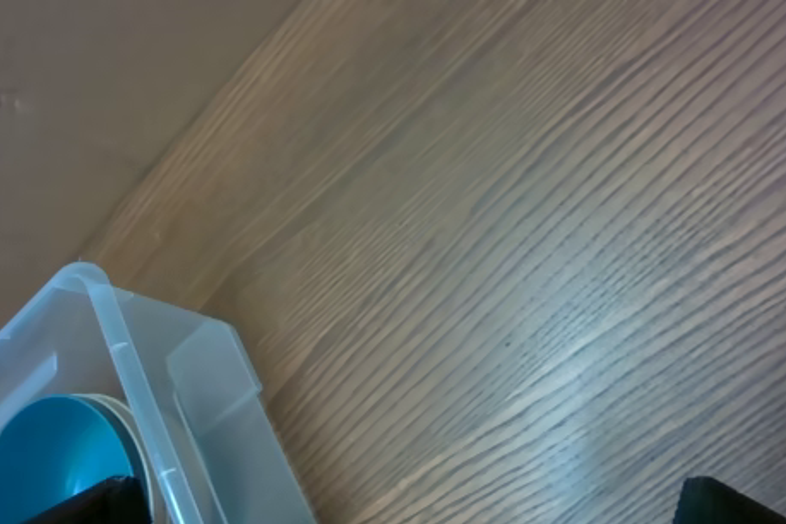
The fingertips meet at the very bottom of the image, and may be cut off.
Tell me the along-axis distance from the gripper's tips to the blue bowl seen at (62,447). No need to be exact.
=> 11 in.
What's the distance from my viewpoint to the container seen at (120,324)? No need to be exact.
=> 13 in.
Which way is the blue bowl from the gripper, left or right?
=> Left.
Does reaching the container mean moving the hand left or right?
=> Left.
